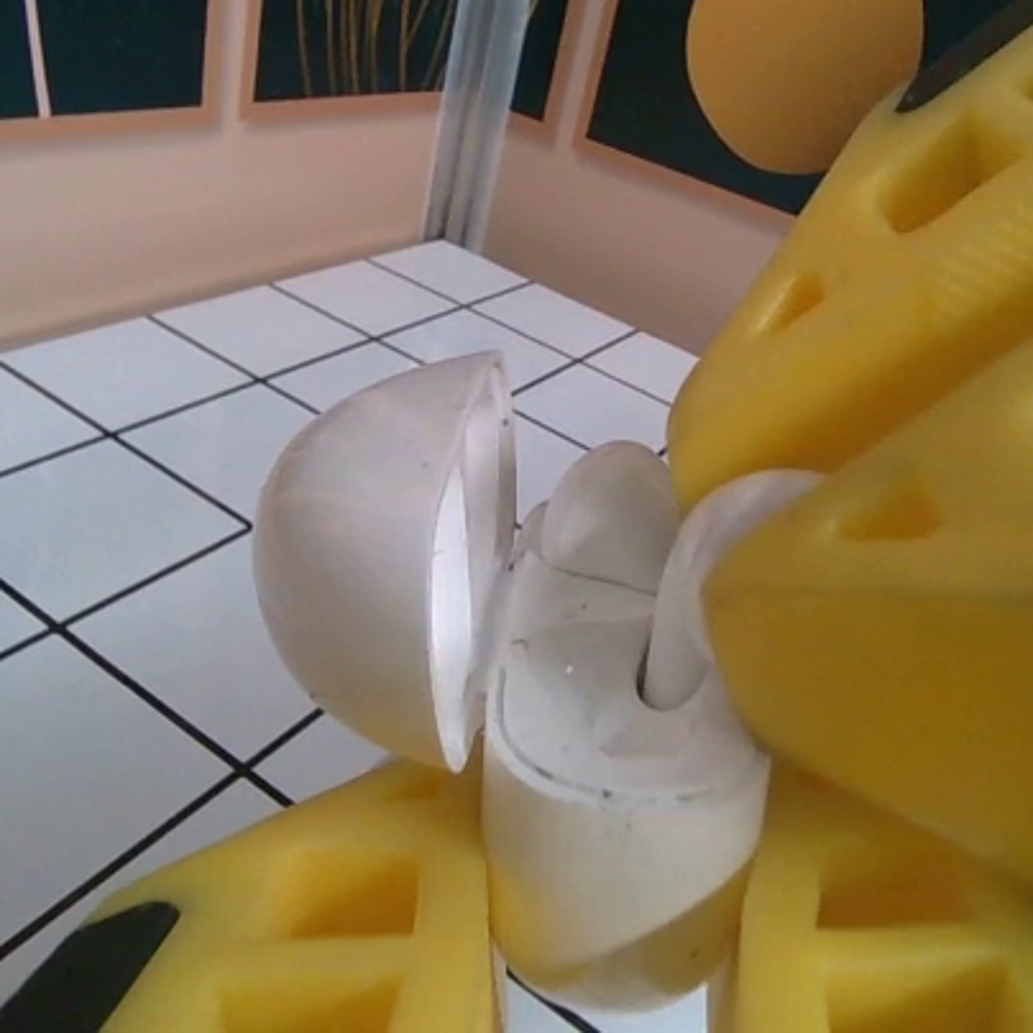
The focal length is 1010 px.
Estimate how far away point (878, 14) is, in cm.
69.9
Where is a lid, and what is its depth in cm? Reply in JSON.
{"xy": [384, 520], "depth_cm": 6.7}
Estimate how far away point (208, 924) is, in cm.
6.1
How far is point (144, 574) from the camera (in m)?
0.423
